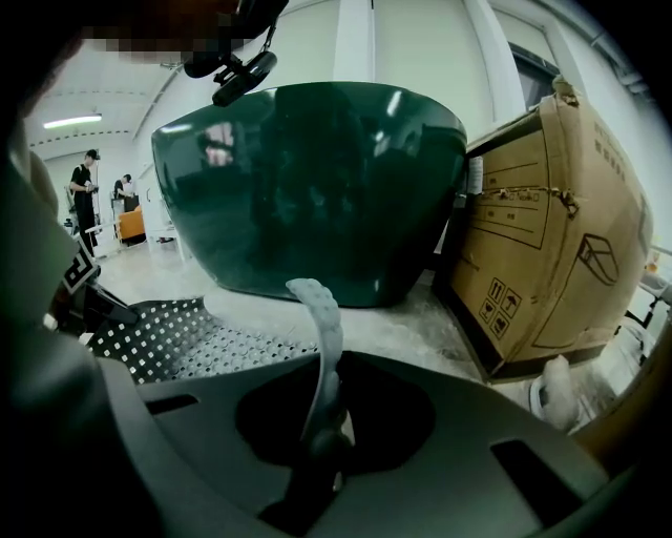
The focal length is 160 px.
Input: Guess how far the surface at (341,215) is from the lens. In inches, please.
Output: Maybe 12.0 inches.
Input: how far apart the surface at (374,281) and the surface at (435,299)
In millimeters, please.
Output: My estimate is 298 millimeters.
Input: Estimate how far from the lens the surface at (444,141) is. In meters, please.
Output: About 0.234 meters from the camera.
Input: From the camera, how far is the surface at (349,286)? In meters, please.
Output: Estimated at 0.409 meters.
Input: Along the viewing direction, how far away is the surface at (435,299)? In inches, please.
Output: Approximately 20.5 inches.
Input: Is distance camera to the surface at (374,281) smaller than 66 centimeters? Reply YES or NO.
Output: YES
